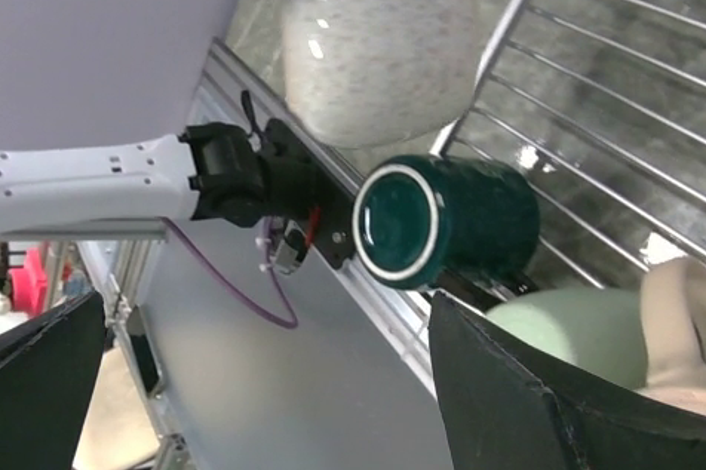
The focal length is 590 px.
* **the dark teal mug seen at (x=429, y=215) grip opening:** 6 cm.
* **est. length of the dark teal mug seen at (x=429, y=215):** 11 cm.
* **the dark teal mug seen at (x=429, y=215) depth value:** 33 cm.
